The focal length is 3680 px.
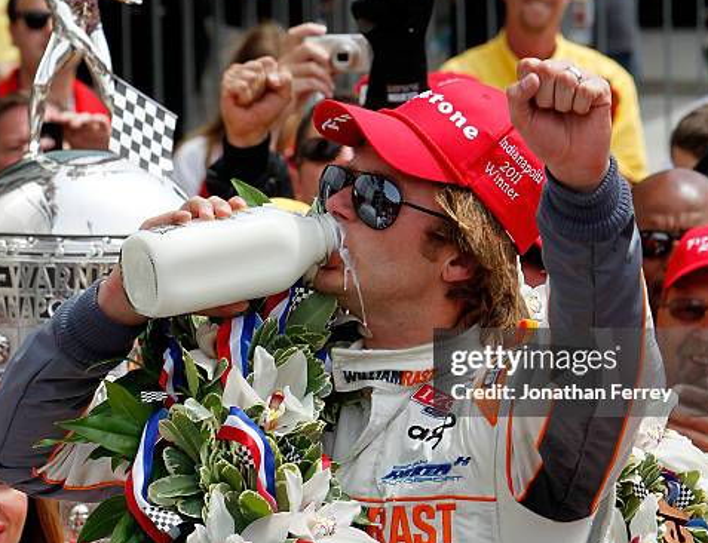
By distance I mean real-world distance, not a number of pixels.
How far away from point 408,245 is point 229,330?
37 centimetres

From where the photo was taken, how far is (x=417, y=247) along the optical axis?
249 inches

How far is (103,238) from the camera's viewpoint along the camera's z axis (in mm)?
7890

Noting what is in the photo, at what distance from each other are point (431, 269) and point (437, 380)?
0.64 feet

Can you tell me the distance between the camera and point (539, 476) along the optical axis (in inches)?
231

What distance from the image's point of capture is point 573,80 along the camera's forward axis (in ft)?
17.4

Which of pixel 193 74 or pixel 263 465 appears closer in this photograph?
pixel 263 465

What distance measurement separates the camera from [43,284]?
792 cm

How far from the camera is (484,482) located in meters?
6.16

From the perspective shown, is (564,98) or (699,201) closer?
(564,98)

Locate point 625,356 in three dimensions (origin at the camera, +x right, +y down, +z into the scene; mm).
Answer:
(417, 131, 5649)

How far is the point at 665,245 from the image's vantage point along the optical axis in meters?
9.77

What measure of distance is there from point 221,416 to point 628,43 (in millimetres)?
12233

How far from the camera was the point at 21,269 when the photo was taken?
26.1 feet

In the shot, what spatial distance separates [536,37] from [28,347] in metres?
8.93

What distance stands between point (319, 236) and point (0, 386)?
659mm

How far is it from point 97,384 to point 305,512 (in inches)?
25.3

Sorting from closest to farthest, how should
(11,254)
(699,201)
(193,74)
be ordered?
(11,254) < (699,201) < (193,74)

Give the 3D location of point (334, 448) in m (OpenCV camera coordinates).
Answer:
(-0.03, 0.30, 6.31)

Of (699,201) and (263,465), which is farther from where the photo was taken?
(699,201)

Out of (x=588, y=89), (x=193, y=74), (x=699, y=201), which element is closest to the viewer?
(x=588, y=89)

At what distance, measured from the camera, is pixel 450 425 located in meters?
6.22

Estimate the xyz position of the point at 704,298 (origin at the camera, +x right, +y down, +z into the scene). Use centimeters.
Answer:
(85, 7, 892)
